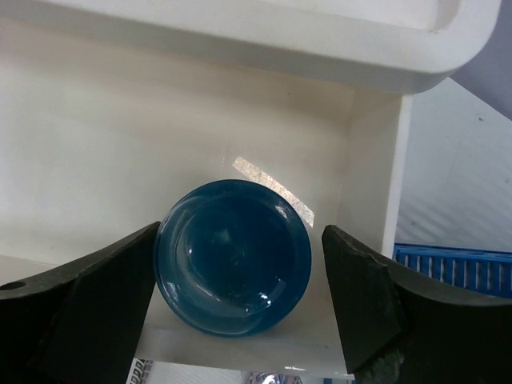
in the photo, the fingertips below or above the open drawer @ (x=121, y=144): below
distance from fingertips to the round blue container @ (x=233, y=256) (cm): 2.3
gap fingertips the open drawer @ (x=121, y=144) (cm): 10.2
